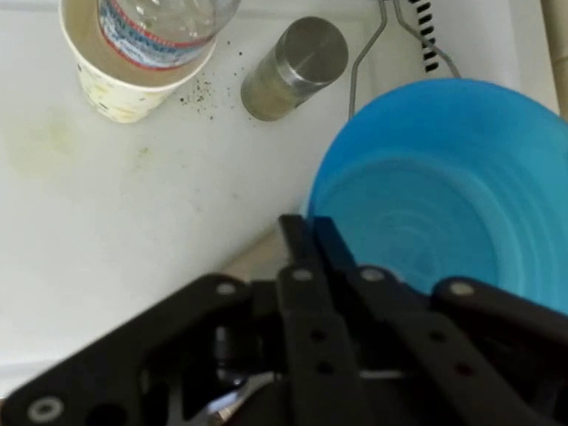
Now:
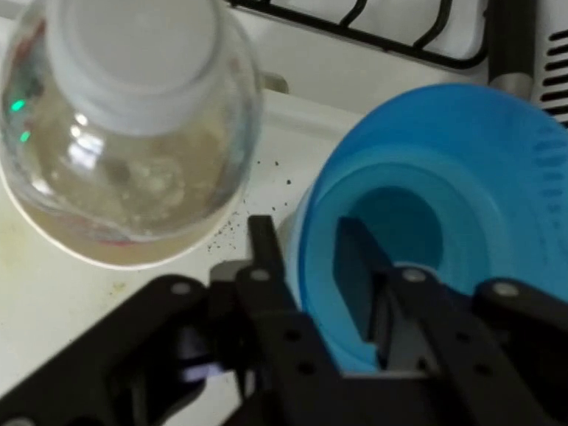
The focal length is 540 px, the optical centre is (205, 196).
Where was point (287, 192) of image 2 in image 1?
[241, 61]
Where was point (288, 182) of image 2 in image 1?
[240, 53]
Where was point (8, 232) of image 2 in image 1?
[56, 131]
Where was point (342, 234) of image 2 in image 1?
on the gripper
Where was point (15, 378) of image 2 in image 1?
[92, 227]
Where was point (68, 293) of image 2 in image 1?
[111, 163]
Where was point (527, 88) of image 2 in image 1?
out of view
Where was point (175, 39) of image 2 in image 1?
out of view
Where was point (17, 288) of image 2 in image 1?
[74, 168]
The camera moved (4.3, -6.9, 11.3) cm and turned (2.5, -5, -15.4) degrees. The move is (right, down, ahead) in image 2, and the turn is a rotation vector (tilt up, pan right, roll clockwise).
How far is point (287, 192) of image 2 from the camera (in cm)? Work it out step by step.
Same point in image 1: (241, 61)
Lens distortion: small
Without the rotation = (241, 61) rotated by (-2.5, 5, 15.4) degrees = (319, 105)
Shift in y = 105 - 192 = -87 px
Pixels from centre = 105 - 196 = -91 px
Depth = (focal length × move down - pixels from centre × move ahead) / shift = (540 × (-6.9) - (-91) × 11.3) / (-87) = (-3726 - (-1028.3)) / (-87) = -2697.7 / (-87) = 31.0 cm
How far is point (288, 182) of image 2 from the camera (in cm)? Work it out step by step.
Same point in image 1: (240, 53)
Lens distortion: small
Without the rotation = (240, 53) rotated by (-2.5, 5, 15.4) degrees = (320, 97)
Shift in y = 97 - 182 = -85 px
Pixels from centre = 97 - 196 = -99 px
Depth = (focal length × move down - pixels from centre × move ahead) / shift = (540 × (-6.9) - (-99) × 11.3) / (-85) = (-3726 - (-1118.7)) / (-85) = -2607.3 / (-85) = 30.7 cm
